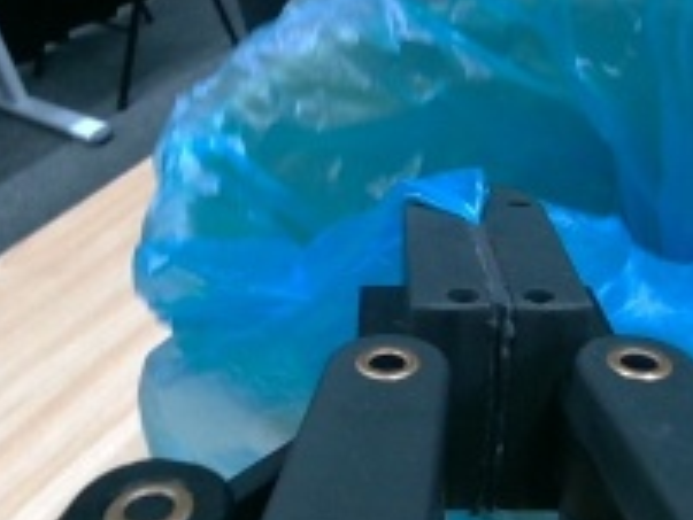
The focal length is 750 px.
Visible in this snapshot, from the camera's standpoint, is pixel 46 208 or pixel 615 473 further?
pixel 46 208

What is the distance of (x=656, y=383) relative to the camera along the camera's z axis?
2.80 inches

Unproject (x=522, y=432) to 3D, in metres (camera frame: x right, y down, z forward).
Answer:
(0.021, 0.020, 0.087)

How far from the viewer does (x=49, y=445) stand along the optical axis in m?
0.401

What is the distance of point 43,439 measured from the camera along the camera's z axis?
406 mm

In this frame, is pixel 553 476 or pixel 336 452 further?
pixel 553 476

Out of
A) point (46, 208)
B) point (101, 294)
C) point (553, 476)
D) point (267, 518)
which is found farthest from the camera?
point (46, 208)

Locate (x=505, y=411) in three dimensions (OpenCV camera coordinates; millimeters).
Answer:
(19, 18, 87)

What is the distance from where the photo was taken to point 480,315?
84 mm

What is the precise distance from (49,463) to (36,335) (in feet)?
0.330

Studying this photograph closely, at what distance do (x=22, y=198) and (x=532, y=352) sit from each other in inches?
74.92

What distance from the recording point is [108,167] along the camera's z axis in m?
1.869

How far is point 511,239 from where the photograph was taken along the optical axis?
4.07 inches

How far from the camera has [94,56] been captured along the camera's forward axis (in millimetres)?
2334

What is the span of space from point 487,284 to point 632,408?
2.6 centimetres

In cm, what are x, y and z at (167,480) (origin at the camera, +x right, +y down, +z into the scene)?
(-1.5, 1.8, 6.4)

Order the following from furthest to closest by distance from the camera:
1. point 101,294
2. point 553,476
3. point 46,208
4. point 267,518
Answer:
point 46,208
point 101,294
point 553,476
point 267,518

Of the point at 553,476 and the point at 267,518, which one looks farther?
the point at 553,476

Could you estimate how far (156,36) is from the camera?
7.925ft

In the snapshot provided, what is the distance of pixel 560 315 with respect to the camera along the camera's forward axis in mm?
83

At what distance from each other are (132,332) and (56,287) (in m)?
0.077

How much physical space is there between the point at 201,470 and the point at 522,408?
39 millimetres

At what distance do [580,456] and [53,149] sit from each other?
2063 mm
